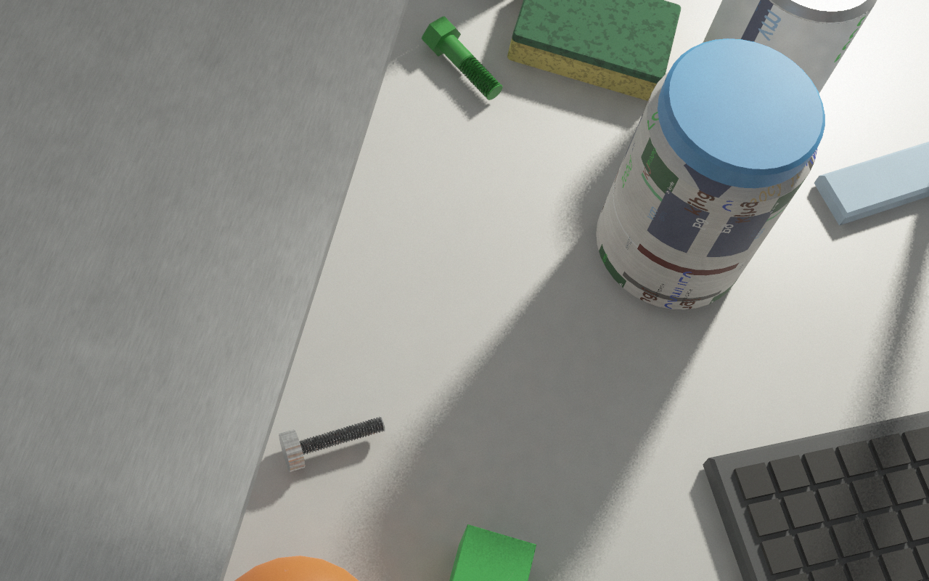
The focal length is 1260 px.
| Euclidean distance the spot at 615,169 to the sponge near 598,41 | 7.7 centimetres. |
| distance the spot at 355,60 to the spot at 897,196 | 90.2 centimetres. |
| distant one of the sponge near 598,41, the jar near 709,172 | The sponge. |
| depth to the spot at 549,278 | 68.1 centimetres. |
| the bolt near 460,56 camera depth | 72.4 centimetres. |
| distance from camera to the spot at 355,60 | 150.8 centimetres. |
